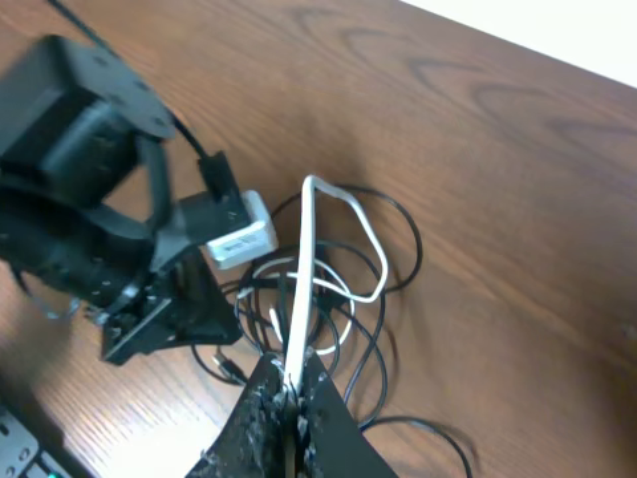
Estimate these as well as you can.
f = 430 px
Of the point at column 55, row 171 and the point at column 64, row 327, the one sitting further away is the point at column 64, row 327.
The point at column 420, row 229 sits 0.514 metres from the camera.
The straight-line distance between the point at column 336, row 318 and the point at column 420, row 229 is 0.144 metres.
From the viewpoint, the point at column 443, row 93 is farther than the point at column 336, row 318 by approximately 0.117 metres.
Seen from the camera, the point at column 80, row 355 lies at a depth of 0.458 metres.
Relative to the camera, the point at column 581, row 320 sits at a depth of 0.471 metres.
